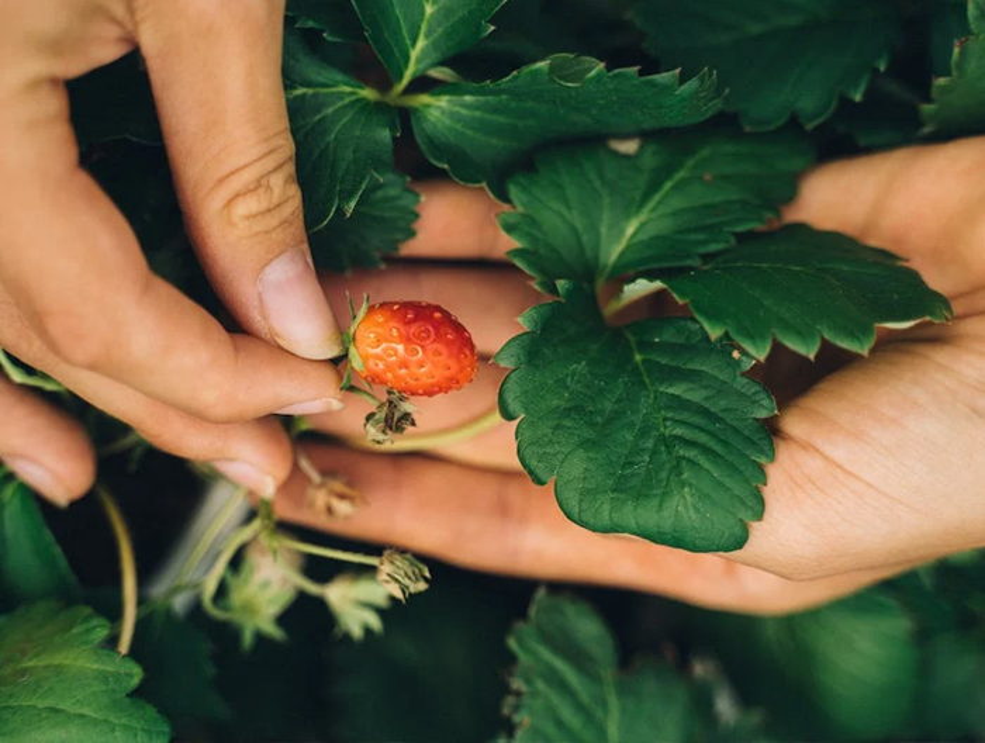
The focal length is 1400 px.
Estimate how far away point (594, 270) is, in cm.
24.7
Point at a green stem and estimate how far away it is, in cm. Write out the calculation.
Location: (123, 569)
Endpoints: (103, 486), (128, 652)
Span in pixels = √((128 − 103)² + (652 − 486)²) = 168 px
Physical span ≈ 2.9 cm
Depth = focal length × physical span / span in pixels = 1400 × 2.9 / 168 = 24.2 cm
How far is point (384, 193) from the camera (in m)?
0.24
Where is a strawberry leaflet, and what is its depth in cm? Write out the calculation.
Location: (549, 114)
Endpoints: (417, 137), (715, 86)
Span in pixels = √((715 − 417)² + (137 − 86)²) = 302 px
Physical span ≈ 5.0 cm
Depth = focal length × physical span / span in pixels = 1400 × 5.0 / 302 = 23.2 cm
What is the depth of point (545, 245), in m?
0.24
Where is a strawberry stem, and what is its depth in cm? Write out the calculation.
Location: (432, 438)
Endpoints: (348, 445), (503, 421)
Span in pixels = √((503 − 348)² + (445 − 421)²) = 157 px
Physical span ≈ 2.9 cm
Depth = focal length × physical span / span in pixels = 1400 × 2.9 / 157 = 25.9 cm
